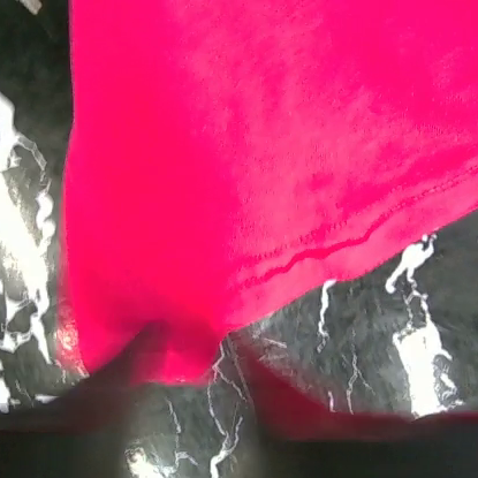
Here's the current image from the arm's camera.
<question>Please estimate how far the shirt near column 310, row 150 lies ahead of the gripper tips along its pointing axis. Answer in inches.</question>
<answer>1.7 inches.</answer>
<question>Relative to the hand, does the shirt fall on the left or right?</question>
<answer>Right.</answer>
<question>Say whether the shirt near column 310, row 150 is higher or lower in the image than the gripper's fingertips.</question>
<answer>Higher.</answer>
